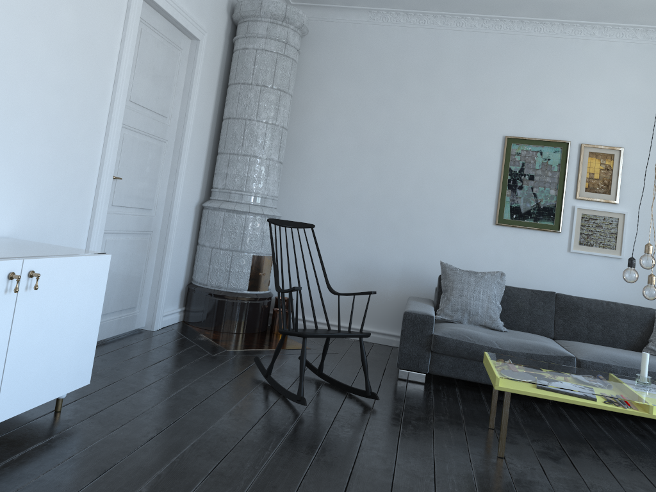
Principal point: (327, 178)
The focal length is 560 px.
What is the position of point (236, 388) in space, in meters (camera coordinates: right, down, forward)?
(-0.53, 1.22, 3.28)

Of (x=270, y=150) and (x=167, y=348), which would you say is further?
(x=270, y=150)

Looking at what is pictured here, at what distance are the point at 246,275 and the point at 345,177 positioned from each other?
132 cm

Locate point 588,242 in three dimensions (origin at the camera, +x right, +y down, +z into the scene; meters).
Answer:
(2.27, 0.56, 4.93)

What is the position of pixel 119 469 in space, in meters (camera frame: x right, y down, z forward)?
(-0.78, 1.10, 2.12)

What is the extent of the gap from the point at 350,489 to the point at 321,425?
2.23 feet

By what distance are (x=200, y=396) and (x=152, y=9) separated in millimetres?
2599

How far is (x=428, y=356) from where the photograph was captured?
3952mm

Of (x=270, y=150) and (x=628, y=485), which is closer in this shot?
(x=628, y=485)

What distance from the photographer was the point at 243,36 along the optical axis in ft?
16.5

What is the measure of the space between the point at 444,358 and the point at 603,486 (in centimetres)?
142

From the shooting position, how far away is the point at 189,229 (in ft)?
16.1

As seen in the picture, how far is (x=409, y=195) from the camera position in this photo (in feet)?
17.2

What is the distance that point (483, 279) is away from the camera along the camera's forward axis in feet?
14.8

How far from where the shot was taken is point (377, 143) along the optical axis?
17.5 ft

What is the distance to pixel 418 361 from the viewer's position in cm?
396

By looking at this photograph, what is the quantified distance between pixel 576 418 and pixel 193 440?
2.50 m

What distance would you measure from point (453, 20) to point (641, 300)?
297 cm

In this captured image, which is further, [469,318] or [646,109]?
[646,109]

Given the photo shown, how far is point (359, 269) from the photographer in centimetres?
525

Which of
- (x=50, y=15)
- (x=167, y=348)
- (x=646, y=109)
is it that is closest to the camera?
(x=50, y=15)

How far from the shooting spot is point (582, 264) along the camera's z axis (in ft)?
16.1

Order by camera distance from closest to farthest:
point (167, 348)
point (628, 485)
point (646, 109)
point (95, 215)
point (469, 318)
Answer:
point (628, 485)
point (95, 215)
point (167, 348)
point (469, 318)
point (646, 109)
